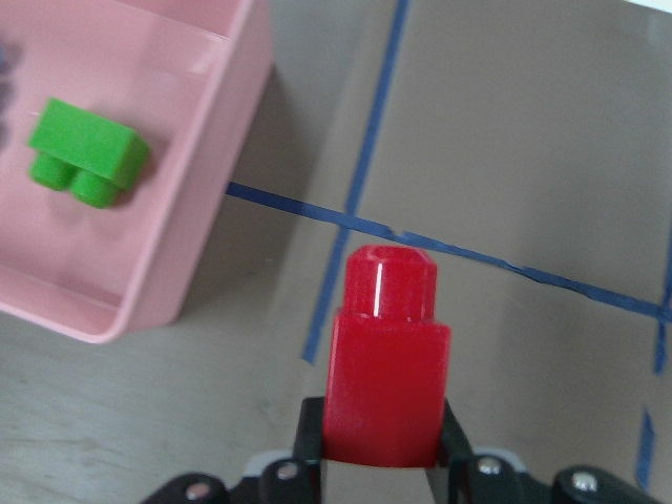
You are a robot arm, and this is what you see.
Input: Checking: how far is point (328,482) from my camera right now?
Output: 0.323 m
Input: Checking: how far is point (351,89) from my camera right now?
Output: 0.369 m
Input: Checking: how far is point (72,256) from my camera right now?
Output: 0.347 m
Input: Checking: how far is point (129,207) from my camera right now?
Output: 0.353 m
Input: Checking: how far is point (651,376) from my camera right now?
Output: 0.333 m
